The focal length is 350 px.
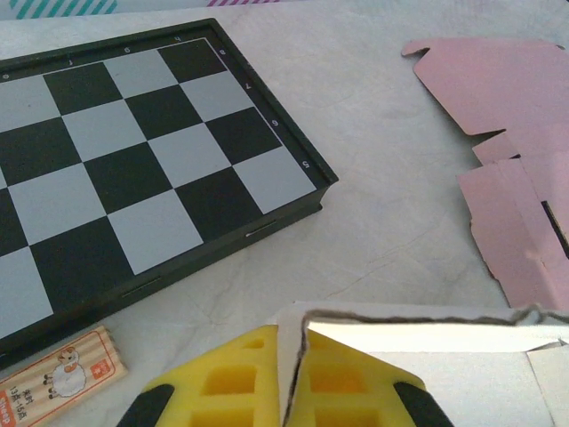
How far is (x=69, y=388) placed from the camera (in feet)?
0.572

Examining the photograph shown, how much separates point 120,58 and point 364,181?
208 mm

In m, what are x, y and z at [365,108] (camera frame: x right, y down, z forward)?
(0.082, -0.100, 0.331)

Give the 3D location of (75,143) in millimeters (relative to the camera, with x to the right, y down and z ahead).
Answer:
(-124, -43, 211)

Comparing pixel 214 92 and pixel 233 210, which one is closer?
pixel 233 210

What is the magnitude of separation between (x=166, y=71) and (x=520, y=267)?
11.74 inches

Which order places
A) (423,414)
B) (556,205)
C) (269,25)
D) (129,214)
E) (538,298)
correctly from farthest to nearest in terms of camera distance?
(269,25), (556,205), (538,298), (129,214), (423,414)

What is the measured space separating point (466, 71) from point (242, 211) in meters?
0.327

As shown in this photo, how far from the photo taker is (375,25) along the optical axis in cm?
40.1

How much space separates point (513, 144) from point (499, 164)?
33 millimetres

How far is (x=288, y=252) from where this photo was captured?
247mm

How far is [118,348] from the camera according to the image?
199mm

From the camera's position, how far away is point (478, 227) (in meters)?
0.269

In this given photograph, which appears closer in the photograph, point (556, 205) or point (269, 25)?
point (556, 205)

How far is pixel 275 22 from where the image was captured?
1.213 feet

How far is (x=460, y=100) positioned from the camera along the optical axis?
0.350 metres

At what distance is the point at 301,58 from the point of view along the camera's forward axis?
350mm

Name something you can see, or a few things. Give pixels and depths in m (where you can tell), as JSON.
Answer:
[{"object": "box wall", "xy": [427, 338]}, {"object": "small wooden block", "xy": [58, 383], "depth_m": 0.174}]
